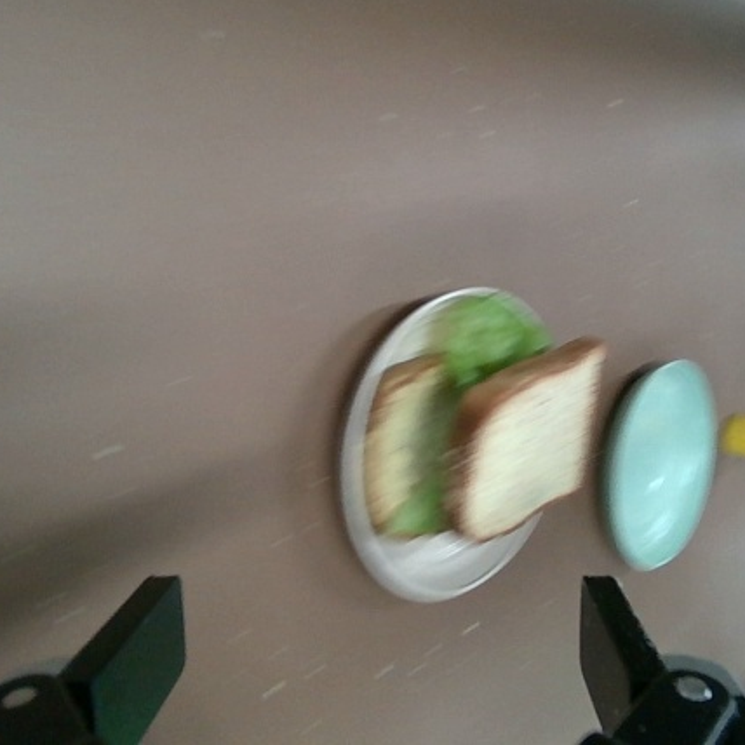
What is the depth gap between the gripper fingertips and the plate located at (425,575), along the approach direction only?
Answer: 25.2 centimeters from the fingertips.
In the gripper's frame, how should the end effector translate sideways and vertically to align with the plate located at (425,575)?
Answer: It's 0.9 centimeters to the right and 11.2 centimeters down.
